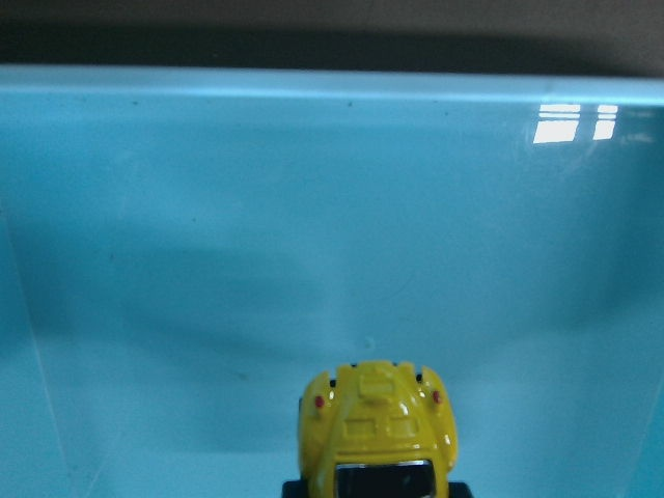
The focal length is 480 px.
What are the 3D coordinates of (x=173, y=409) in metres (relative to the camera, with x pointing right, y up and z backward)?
(-0.078, -0.079, -0.233)

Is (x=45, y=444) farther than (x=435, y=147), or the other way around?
(x=45, y=444)

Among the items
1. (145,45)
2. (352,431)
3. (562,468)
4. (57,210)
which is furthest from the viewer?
(562,468)

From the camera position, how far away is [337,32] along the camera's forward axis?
6.94 inches

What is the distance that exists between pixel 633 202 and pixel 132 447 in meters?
0.261

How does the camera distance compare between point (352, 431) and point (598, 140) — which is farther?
point (598, 140)

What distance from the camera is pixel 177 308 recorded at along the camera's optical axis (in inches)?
8.41

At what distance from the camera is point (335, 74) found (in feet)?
0.594

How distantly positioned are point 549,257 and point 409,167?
76 millimetres

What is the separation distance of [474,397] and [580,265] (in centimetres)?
8.2

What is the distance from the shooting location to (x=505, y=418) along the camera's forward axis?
0.799 ft

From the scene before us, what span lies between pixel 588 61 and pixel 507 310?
10.9cm

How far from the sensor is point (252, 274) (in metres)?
0.209

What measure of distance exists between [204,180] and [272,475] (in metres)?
0.158

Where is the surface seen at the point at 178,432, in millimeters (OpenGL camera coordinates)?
(-77, -92, -238)

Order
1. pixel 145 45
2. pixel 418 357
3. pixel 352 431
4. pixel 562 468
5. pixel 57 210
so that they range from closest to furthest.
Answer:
1. pixel 352 431
2. pixel 145 45
3. pixel 57 210
4. pixel 418 357
5. pixel 562 468

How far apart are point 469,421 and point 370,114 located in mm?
161

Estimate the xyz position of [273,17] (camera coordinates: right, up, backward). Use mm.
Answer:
(-22, 83, -173)

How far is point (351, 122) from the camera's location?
7.38 inches

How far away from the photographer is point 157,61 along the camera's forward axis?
177 millimetres

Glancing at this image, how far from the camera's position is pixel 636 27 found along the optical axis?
0.180 meters

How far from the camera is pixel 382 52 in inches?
7.06

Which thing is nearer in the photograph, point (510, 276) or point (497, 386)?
point (510, 276)
